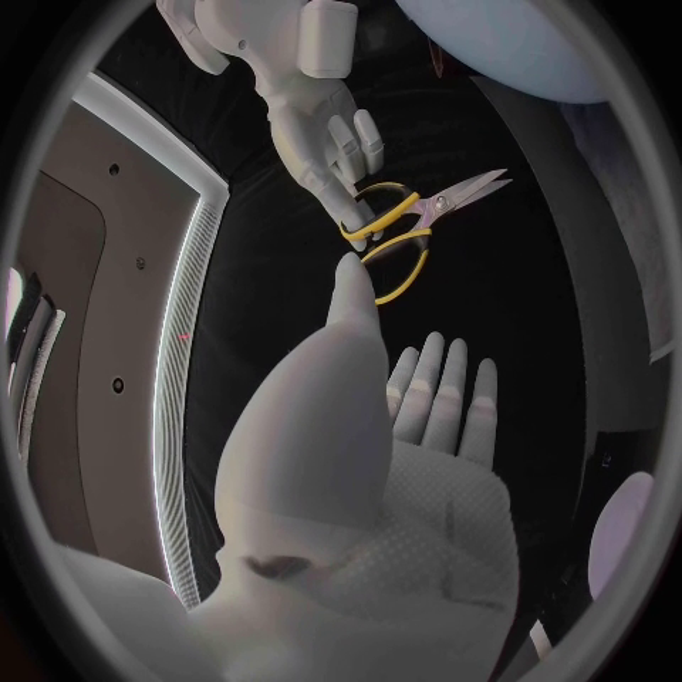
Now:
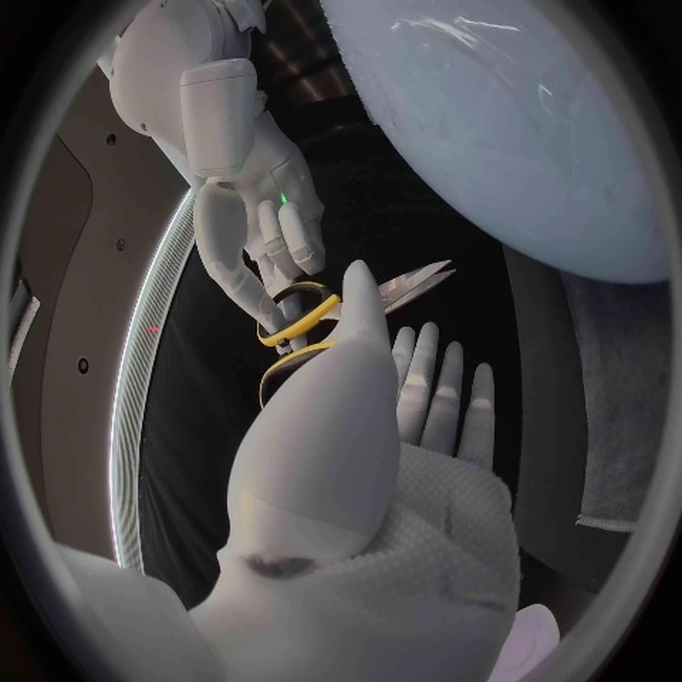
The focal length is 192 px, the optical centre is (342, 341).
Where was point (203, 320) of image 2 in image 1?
[233, 316]
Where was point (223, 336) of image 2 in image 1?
[255, 324]
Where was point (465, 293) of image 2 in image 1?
[491, 230]
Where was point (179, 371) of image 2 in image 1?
[214, 371]
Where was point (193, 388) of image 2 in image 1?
[231, 383]
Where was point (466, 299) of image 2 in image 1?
[493, 235]
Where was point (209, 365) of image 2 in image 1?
[244, 356]
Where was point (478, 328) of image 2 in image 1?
[509, 262]
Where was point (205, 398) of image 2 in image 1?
[243, 389]
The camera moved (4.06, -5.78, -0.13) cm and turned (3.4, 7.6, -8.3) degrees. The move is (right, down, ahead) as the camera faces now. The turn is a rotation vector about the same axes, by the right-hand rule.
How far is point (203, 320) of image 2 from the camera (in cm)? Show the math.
In image 1: (233, 316)
Lens distortion: too large to triangulate
Estimated depth ≈ 83.5 cm
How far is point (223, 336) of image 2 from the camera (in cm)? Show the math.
In image 1: (255, 324)
Lens distortion: too large to triangulate
Estimated depth ≈ 75.6 cm
